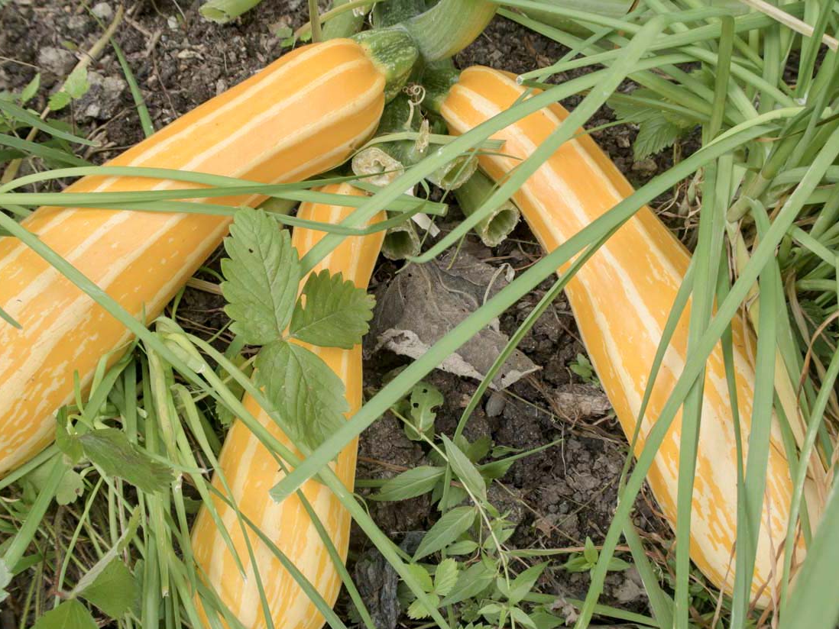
Taking depth into account, the green plant stalk @ (492, 220) and the serrated green leaf @ (259, 276) are 14.6 centimeters apart.
The true width of the striped zucchini @ (636, 324) is 5.6 centimeters.
For the green plant stalk @ (492, 220), the width is 2.1 centimeters.
Side to side, the width of the serrated green leaf @ (259, 276) is about 2.8 centimeters.
The estimate for the length of the striped zucchini @ (636, 324) is 25.0 centimeters.
The serrated green leaf @ (259, 276) is at a depth of 35.5 centimeters.
